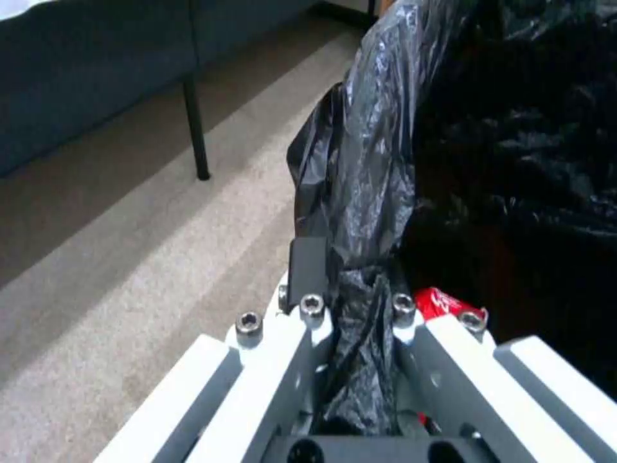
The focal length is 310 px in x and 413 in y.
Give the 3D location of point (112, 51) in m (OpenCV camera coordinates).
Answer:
(-0.265, -0.182, 0.421)

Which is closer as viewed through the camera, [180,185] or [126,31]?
[126,31]

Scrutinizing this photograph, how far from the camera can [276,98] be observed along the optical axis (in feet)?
3.011

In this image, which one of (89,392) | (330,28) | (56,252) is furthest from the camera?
(330,28)

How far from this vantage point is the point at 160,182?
66.5 centimetres

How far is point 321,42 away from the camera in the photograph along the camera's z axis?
4.005 feet

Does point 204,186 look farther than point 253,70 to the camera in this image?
No

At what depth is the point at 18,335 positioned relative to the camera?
44.8 cm

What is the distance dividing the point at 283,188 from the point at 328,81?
18.20 inches

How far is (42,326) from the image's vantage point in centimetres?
45.9

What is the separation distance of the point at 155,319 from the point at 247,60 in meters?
0.787

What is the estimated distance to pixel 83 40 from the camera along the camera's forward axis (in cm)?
38.5

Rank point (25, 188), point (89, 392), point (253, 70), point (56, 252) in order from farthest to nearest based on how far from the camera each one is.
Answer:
point (253, 70), point (25, 188), point (56, 252), point (89, 392)

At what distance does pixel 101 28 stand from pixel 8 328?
35.3cm

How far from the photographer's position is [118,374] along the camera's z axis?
1.400 ft

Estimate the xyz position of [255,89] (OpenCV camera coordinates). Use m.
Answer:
(-0.156, -0.320, 0.944)

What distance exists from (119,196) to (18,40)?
32.1 centimetres

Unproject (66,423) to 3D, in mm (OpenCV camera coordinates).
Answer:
(-302, 182, 387)

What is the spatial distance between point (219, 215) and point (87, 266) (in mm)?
231

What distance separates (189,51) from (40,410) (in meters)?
0.448

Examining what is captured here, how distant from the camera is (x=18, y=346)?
1.437 feet

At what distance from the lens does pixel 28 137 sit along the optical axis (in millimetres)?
372

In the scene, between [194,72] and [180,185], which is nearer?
[194,72]
